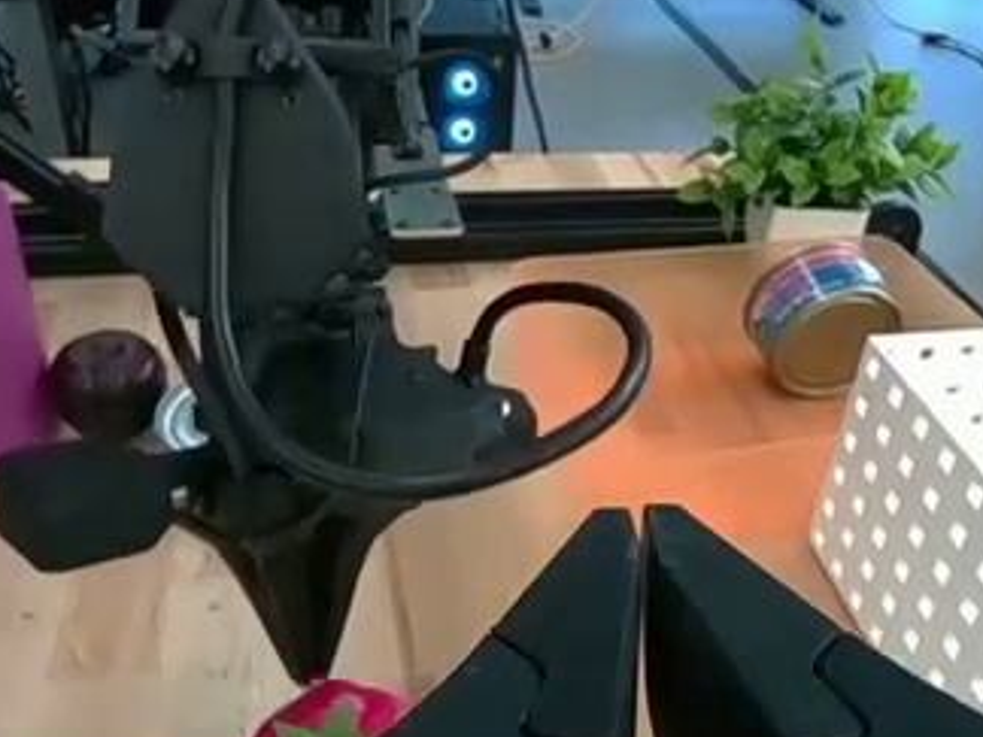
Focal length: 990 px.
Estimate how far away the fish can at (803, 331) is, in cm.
55.1
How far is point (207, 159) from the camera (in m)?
0.250
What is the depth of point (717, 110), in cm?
65.3
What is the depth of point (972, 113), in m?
3.514
